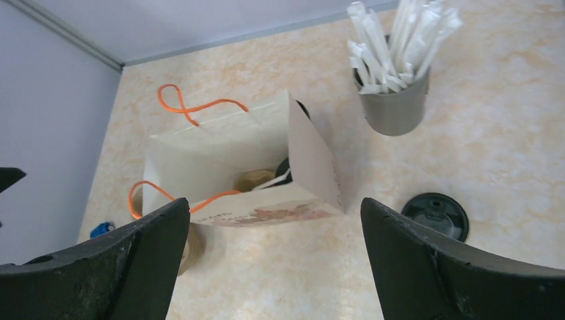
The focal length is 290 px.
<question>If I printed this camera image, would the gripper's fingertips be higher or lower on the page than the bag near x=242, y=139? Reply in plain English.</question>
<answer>The gripper's fingertips are lower in the camera image.</answer>
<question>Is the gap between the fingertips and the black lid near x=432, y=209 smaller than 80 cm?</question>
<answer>Yep.</answer>
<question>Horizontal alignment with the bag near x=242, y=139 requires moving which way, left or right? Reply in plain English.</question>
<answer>Left.</answer>
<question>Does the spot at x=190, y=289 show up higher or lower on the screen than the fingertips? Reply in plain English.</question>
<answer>The spot at x=190, y=289 is lower in the shot.</answer>
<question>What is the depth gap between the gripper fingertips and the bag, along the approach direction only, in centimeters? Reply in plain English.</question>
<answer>I'd say 22.9 cm.</answer>
